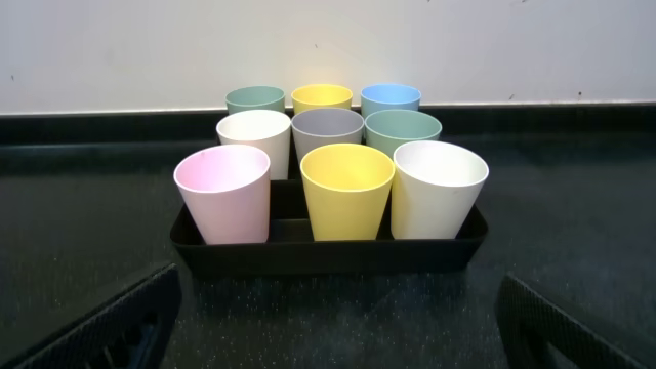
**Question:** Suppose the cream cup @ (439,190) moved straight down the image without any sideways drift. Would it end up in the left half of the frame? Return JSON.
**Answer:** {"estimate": "no"}

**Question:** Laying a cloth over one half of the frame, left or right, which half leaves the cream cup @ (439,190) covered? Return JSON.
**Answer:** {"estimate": "right"}

